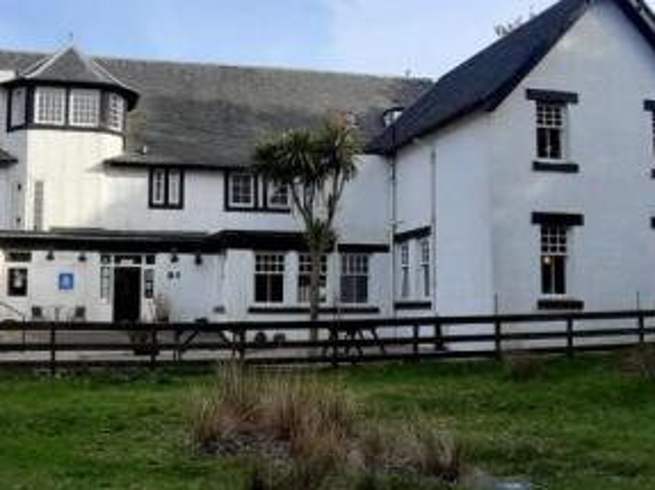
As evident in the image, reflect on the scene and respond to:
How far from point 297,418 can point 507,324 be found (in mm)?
14643

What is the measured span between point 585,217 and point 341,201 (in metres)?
8.80

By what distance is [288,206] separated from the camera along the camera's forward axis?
3382 centimetres

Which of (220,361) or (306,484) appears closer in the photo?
(306,484)

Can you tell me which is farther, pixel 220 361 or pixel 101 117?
pixel 101 117

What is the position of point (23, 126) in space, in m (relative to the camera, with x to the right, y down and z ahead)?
(-10.12, -3.96, 31.31)

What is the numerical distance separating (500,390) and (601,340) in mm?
8743

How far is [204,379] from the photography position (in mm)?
18489

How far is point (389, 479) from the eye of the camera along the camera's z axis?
9.06m

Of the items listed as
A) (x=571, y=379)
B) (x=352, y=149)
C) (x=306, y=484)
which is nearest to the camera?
(x=306, y=484)

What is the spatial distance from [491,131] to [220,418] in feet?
53.1

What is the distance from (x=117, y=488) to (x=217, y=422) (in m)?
2.41

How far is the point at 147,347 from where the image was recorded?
62.4 feet

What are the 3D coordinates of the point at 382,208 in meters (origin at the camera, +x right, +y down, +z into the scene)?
(1.81, -1.24, 32.87)

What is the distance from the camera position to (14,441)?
12.1 m

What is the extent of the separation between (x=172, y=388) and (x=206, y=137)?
18332 millimetres

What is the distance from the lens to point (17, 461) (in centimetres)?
1068

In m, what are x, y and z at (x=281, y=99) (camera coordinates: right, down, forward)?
(-1.81, -5.72, 37.64)

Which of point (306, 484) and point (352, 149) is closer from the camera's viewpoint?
point (306, 484)

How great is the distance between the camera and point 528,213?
85.6 feet

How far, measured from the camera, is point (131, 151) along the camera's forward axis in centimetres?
3301

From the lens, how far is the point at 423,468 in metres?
10.0

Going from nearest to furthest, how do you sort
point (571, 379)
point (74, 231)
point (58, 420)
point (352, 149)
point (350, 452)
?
point (350, 452) < point (58, 420) < point (571, 379) < point (352, 149) < point (74, 231)
